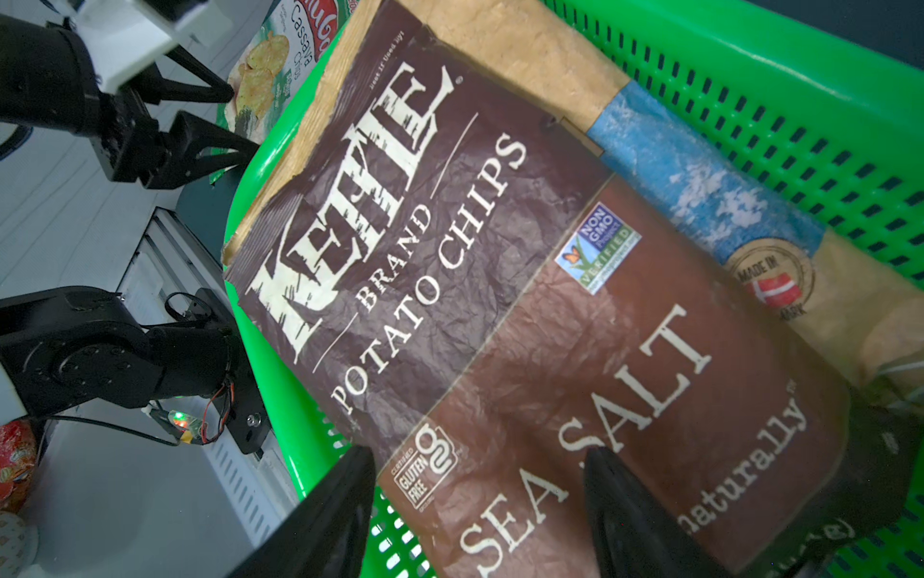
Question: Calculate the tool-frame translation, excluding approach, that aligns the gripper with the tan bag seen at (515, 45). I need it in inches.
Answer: 0.7 inches to the right / 4.4 inches up

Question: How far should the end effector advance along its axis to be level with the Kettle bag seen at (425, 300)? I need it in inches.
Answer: 2.3 inches

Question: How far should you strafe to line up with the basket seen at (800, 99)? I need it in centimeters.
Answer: 11.4 centimeters to the right

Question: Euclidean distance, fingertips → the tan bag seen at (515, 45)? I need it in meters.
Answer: 0.158 meters

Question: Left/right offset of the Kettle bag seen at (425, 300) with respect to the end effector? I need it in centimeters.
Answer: 2.1 centimeters to the left

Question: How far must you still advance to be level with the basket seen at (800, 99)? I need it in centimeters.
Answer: 6.6 centimeters

